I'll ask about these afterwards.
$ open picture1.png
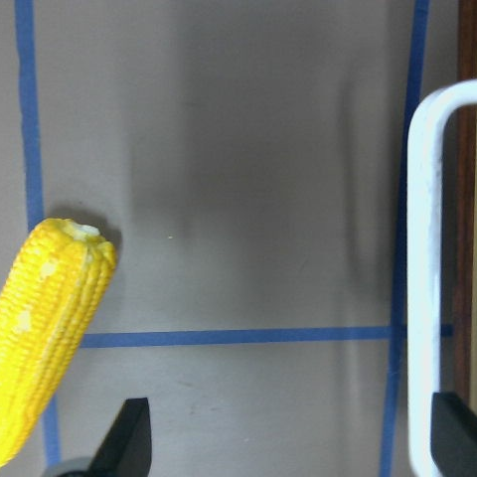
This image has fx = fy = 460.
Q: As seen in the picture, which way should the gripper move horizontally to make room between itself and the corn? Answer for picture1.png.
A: right
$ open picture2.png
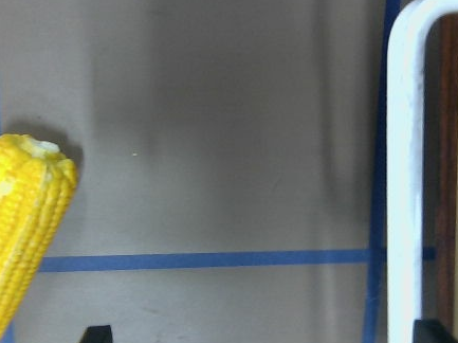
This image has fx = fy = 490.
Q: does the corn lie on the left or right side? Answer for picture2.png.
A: left
